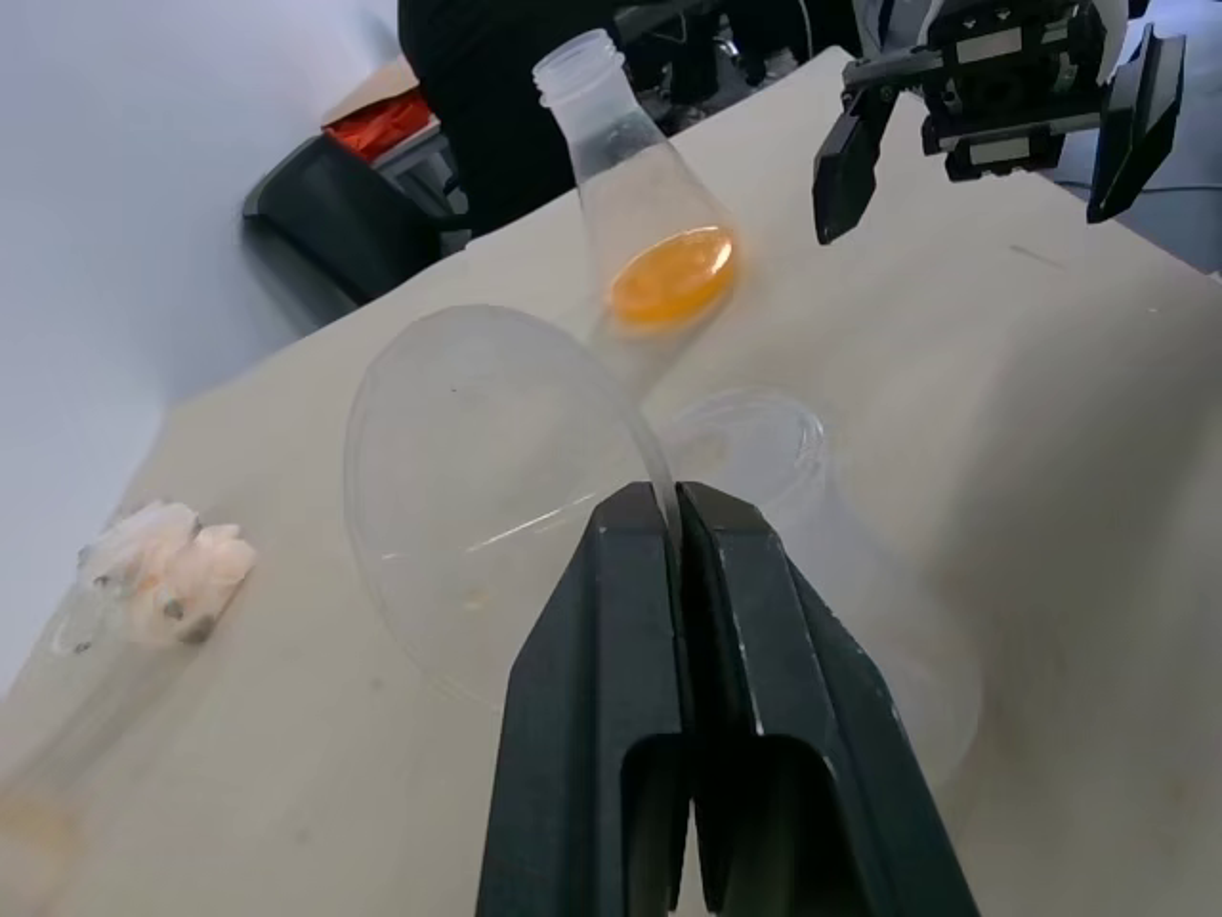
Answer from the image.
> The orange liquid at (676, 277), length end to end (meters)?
0.090 meters or so.
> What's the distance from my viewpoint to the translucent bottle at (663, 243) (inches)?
Roughly 19.4 inches from the viewpoint.
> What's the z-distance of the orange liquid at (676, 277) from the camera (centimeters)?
Around 48.3 centimeters.
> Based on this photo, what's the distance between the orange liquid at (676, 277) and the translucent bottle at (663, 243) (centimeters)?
About 2.8 centimeters, straight-line.
